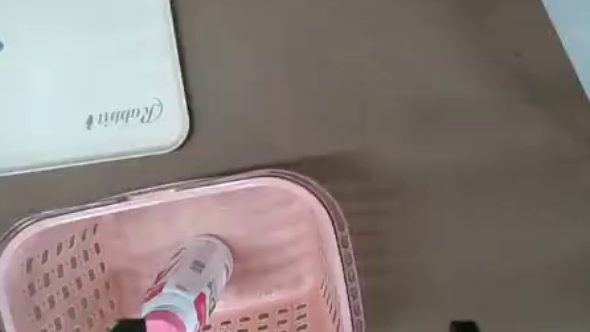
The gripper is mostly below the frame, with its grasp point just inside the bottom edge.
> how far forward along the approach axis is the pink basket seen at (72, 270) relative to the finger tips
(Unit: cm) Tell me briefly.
Looks like 34.1cm.
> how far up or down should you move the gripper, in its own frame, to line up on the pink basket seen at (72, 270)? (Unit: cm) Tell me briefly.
It's 10.3cm down in the gripper's frame.
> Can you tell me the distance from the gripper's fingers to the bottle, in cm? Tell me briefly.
Looks like 29.0cm.
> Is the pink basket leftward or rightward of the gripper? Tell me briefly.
Easy: left.
